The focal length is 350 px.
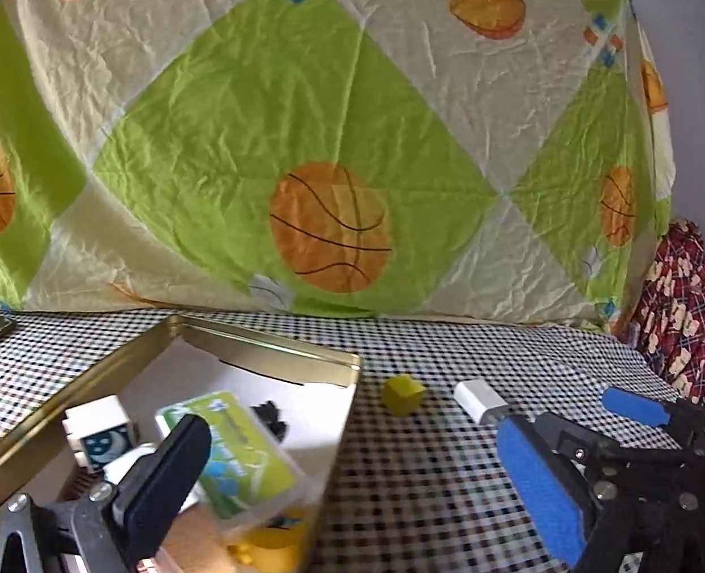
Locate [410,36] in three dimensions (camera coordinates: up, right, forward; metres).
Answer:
(0.319, 0.072, 0.350)

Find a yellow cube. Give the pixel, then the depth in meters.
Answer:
(404, 392), 0.296 meters

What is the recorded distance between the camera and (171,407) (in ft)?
0.52

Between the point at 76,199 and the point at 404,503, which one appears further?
the point at 76,199

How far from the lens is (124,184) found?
1.101ft

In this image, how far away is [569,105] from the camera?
1.408 ft

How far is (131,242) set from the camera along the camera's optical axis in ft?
1.22

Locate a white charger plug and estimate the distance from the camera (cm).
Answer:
(482, 402), 29.8 cm

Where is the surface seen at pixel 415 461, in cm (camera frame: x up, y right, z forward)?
(-13.6, 5.0, 24.3)

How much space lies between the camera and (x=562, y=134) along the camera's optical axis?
1.451 feet

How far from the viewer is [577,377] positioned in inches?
15.65

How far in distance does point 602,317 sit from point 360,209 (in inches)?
21.62

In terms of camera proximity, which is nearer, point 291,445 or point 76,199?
point 291,445

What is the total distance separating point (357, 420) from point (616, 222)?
605mm

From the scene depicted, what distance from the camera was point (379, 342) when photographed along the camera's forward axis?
42.8 cm

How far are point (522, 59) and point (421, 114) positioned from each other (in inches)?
8.31

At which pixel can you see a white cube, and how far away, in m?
[98,429], 0.149 m

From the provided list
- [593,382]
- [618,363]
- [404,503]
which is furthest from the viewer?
[618,363]

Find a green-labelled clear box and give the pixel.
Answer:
[238,453]

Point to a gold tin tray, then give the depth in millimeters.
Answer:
(272, 346), 306 millimeters

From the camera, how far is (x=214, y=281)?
0.42 metres

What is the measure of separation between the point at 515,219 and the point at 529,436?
1.477ft
